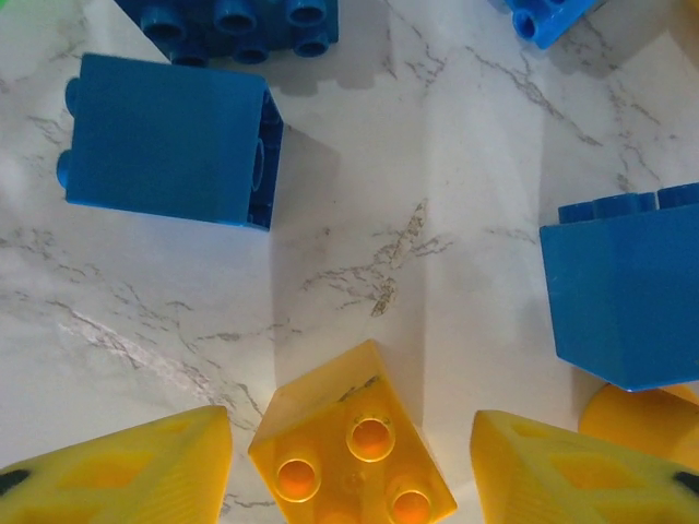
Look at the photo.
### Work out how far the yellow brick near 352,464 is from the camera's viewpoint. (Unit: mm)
around 84 mm

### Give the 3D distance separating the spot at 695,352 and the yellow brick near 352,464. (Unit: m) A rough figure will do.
around 0.08 m

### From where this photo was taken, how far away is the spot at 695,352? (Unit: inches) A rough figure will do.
around 4 in

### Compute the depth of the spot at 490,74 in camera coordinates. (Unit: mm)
around 121 mm

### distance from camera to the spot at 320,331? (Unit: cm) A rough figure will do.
around 12 cm

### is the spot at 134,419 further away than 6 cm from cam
yes

